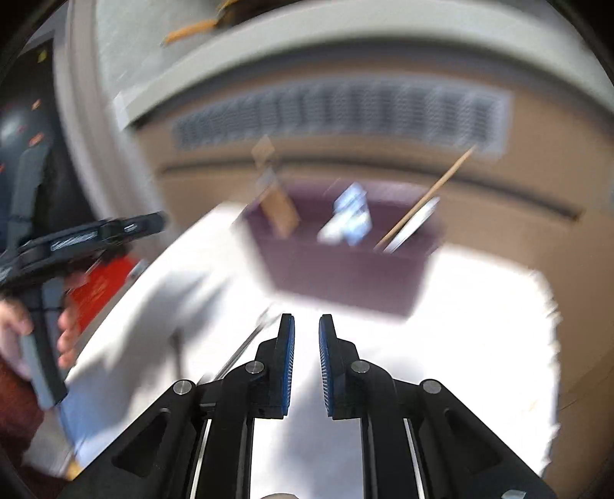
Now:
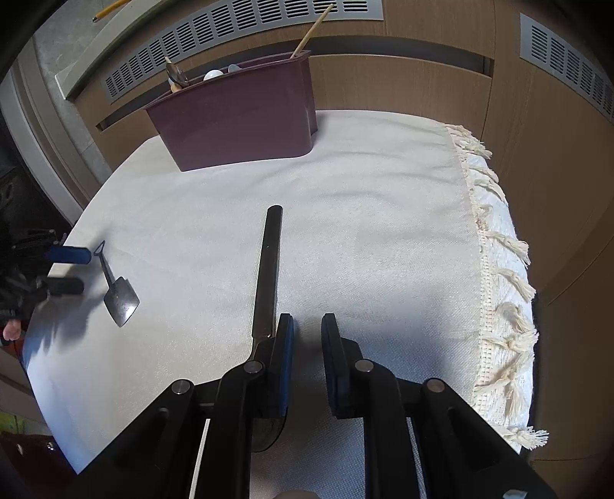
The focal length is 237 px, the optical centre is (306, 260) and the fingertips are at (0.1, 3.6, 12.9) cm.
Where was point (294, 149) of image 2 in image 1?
[397, 309]
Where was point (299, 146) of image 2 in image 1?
[402, 307]
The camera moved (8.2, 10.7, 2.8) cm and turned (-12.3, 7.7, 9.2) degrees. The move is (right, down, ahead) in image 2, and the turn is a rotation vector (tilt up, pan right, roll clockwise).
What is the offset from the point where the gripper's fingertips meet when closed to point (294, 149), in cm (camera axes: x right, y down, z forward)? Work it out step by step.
Same point in image 1: (397, 309)
Lens distortion: too large to triangulate
Estimated depth ≈ 22.3 cm
Right of the camera ≈ -1.1 cm
Down from the camera ≈ -11.4 cm
From the fingertips = (right, down, depth) − fingertips = (-1.1, -11.4, 22.3) − (0.1, 3.6, 12.9) = (-1.2, -15.0, 9.4) cm
Between the fingers? no
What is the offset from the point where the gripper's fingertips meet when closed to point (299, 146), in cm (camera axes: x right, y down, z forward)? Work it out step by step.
Same point in image 1: (402, 307)
Lens distortion: too large to triangulate
Estimated depth ≈ 22.2 cm
Right of the camera ≈ -0.7 cm
Down from the camera ≈ -11.6 cm
From the fingertips = (right, down, depth) − fingertips = (-0.7, -11.6, 22.2) − (0.1, 3.6, 12.9) = (-0.8, -15.2, 9.3) cm
Between the fingers? no
